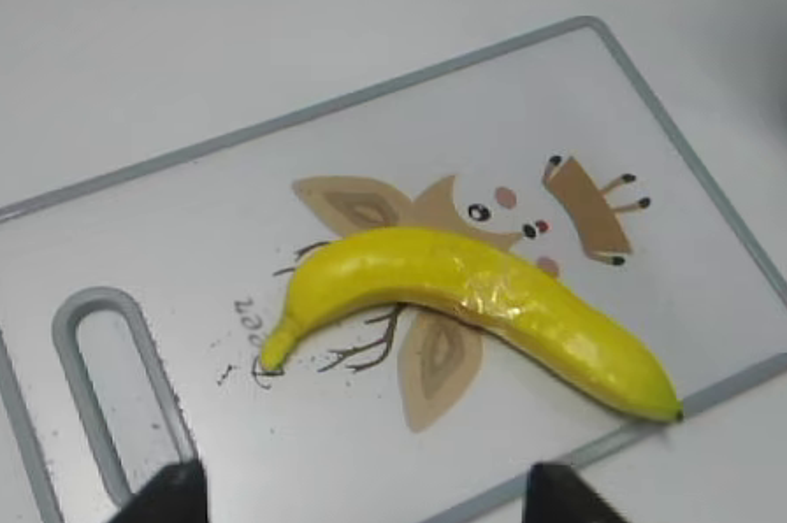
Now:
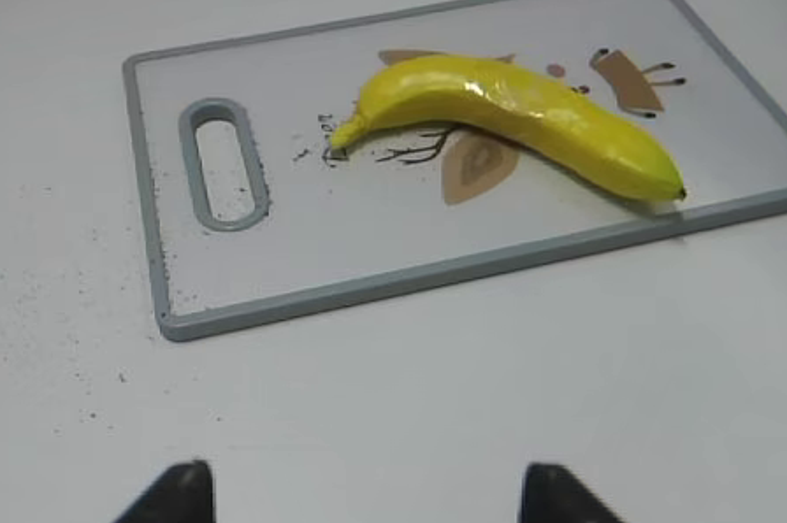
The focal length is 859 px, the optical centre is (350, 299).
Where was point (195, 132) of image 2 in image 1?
[76, 339]
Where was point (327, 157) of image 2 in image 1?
[257, 372]
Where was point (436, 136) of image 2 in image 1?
[383, 320]
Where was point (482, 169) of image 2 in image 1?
[444, 369]
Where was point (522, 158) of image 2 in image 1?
[486, 345]
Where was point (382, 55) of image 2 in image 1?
[295, 187]
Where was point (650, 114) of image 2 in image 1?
[618, 260]
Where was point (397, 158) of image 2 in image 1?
[343, 364]
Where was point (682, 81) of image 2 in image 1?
[647, 202]
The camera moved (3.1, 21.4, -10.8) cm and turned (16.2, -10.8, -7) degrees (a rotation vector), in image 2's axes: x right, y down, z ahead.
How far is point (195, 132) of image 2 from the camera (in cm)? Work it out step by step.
In image 1: (76, 339)
Lens distortion: small
With the camera's turn undone = (76, 339) rotated by (-16.2, 10.8, 7) degrees = (220, 560)
Parallax in y = 560 − 132 = 428 px
Pixels from centre = 560 − 299 = 261 px
Depth = (focal length × move down − pixels from centre × move ahead) ÷ parallax = (859 × 21.4 − 261 × (-10.8)) ÷ 428 = (18382.6 − (-2818.8)) ÷ 428 = 21201.4 ÷ 428 = 49.5 cm
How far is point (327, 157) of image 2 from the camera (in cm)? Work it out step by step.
In image 1: (257, 372)
Lens distortion: small
With the camera's turn undone = (257, 372) rotated by (-16.2, 10.8, 7) degrees = (395, 626)
Parallax in y = 626 − 157 = 469 px
Pixels from centre = 626 − 299 = 327 px
Depth = (focal length × move down − pixels from centre × move ahead) ÷ parallax = (859 × 21.4 − 327 × (-10.8)) ÷ 469 = (18382.6 − (-3531.6)) ÷ 469 = 21914.2 ÷ 469 = 46.7 cm
